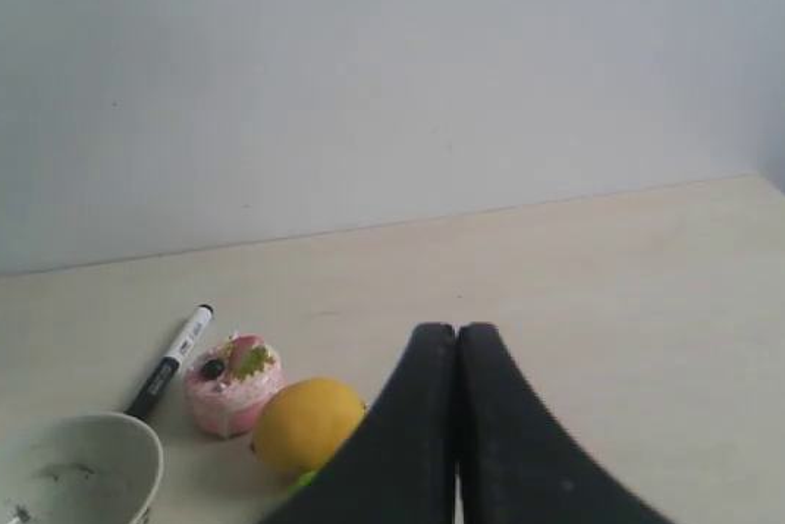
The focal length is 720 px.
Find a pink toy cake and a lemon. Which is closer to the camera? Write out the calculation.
Pink toy cake: at (234, 385), depth ≈ 49.0 cm
Lemon: at (308, 426), depth ≈ 43.7 cm
Compare the depths: 43.7 < 49.0
Closer: lemon
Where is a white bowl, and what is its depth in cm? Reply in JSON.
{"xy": [63, 483], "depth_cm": 45.1}
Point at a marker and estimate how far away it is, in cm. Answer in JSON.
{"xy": [172, 360], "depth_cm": 56.0}
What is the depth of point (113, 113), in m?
0.66
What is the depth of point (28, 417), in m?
0.53
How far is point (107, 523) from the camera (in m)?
0.43
